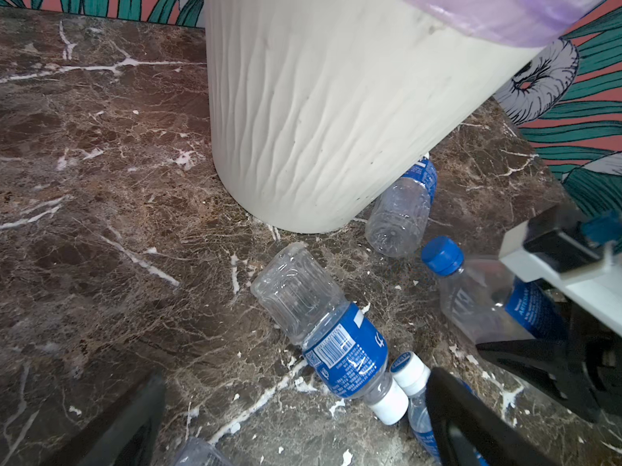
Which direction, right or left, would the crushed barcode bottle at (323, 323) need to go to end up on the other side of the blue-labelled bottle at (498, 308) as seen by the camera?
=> right
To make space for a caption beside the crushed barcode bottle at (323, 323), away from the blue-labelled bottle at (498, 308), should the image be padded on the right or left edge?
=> left
